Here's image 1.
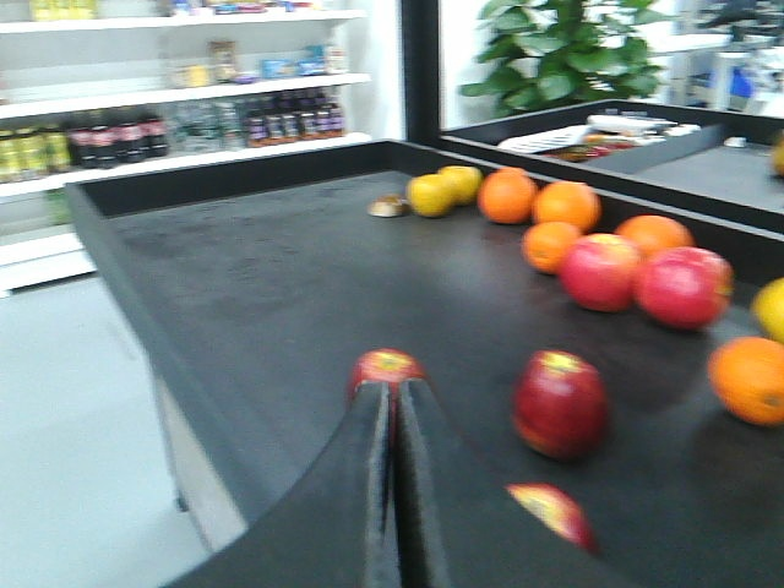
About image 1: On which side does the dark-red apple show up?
right

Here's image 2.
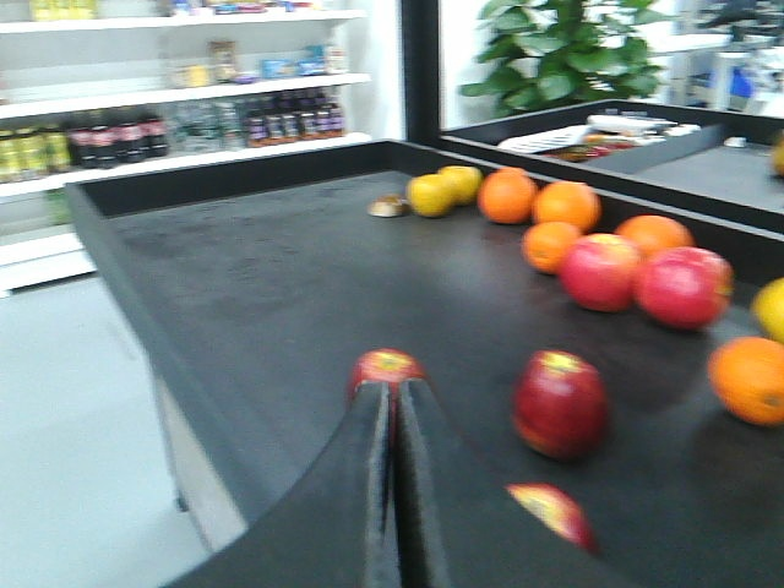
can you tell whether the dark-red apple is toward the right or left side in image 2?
right

